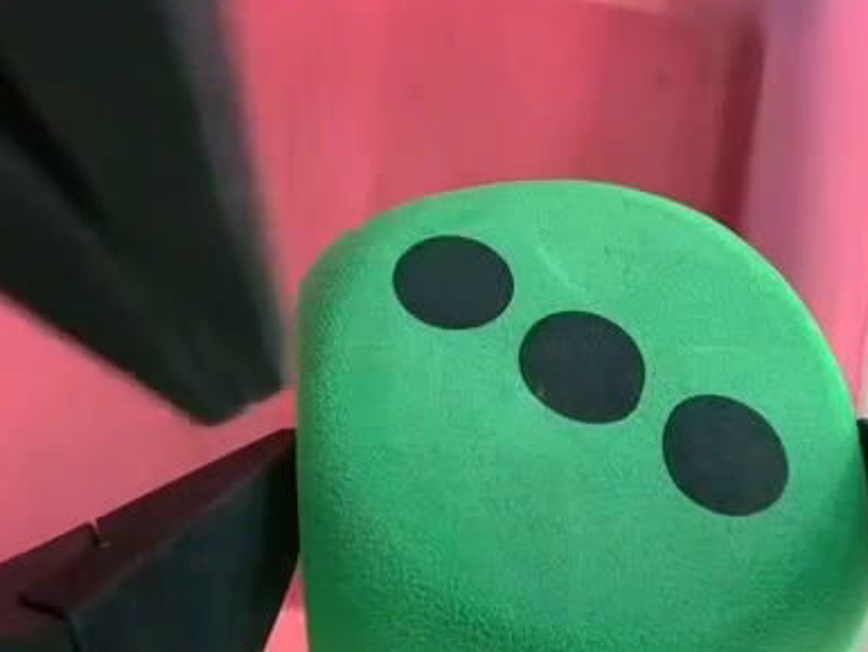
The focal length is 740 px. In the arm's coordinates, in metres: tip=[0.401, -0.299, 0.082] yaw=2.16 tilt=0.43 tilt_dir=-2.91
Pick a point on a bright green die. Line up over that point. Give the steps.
Bright green die: at (578, 459)
Spot straight below the gripper: (601, 467)
Gap right in the picture ≈ -0.007 m
Gap up in the picture ≈ 0.004 m
Picture right, in the arm's axes = (cos(yaw), sin(yaw)) = (cos(2.16), sin(2.16)) = (-0.556, 0.831)
Picture up, in the arm's axes = (-sin(yaw), cos(yaw)) = (-0.831, -0.556)
Move = gap right * picture right + gap up * picture up = -0.007 * (-0.556, 0.831) + 0.004 * (-0.831, -0.556) = (0.001, -0.008) m
New position = tip + move = (0.401, -0.299) + (0.001, -0.008) = (0.402, -0.307) m
Distance to move = sqrt(0.001^2 + (-0.008)^2) = 0.008 m
Lined up before moving (within 0.02 m)? 0.008 < 0.02, so yes
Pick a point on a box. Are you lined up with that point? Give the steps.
Box: at (485, 75)
Spot straight below the gripper: (601, 467)
Gap right in the picture ≈ -0.010 m
Gap up in the picture ≈ 0.092 m
Picture right, in the arm's axes = (cos(yaw), sin(yaw)) = (cos(2.16), sin(2.16)) = (-0.556, 0.831)
Picture up, in the arm's axes = (-sin(yaw), cos(yaw)) = (-0.831, -0.556)
Move = gap right * picture right + gap up * picture up = -0.010 * (-0.556, 0.831) + 0.092 * (-0.831, -0.556) = (-0.071, -0.059) m
New position = tip + move = (0.401, -0.299) + (-0.071, -0.059) = (0.330, -0.358) m
Distance to move = sqrt((-0.071)^2 + (-0.059)^2) = 0.092 m
Lined up (within 0.02 m)? 0.092 >= 0.02, so no
